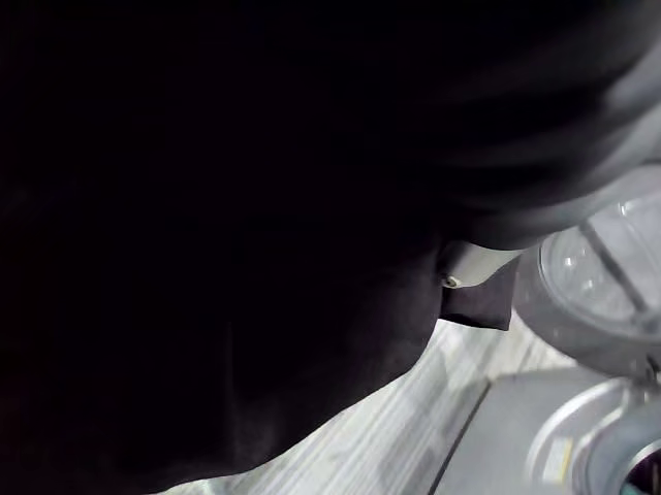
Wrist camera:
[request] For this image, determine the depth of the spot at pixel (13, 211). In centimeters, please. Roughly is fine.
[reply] About 8 cm.
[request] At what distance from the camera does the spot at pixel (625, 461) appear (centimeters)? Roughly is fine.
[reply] Roughly 50 cm.
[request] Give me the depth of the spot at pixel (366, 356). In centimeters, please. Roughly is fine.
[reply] Approximately 10 cm.
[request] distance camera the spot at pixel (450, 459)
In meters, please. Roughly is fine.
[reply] Close to 0.72 m.
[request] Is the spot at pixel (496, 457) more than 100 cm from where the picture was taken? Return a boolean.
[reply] False
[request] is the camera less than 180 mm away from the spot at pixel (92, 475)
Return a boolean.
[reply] True
